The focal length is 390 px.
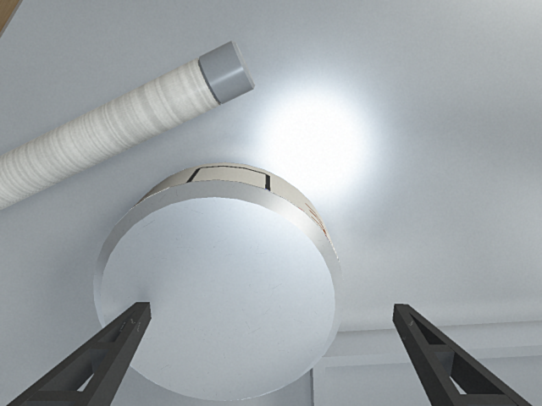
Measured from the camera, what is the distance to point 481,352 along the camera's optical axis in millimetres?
158

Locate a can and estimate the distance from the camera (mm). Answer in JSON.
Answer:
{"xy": [223, 282], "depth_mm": 125}

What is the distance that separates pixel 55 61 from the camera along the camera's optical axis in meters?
0.14

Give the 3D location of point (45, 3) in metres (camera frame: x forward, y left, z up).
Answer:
(0.131, 0.076, 0.067)

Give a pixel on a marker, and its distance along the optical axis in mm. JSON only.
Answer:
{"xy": [124, 123], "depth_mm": 127}

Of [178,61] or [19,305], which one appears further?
[19,305]

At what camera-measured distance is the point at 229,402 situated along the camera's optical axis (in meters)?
0.18

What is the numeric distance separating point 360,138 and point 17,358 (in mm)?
178

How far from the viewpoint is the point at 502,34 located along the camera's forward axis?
0.14 metres

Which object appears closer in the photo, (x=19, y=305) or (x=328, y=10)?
(x=328, y=10)

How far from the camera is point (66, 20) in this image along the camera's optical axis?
0.13m

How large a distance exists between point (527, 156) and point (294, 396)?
14.4 centimetres

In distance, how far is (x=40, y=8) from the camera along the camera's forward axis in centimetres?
13.2

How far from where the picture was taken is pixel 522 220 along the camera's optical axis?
0.16m

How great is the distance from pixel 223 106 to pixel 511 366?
0.17 meters

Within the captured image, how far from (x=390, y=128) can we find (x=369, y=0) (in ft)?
0.15

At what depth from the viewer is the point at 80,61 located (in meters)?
0.14

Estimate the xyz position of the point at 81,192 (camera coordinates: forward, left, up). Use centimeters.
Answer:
(15.2, 7.4, 0.4)
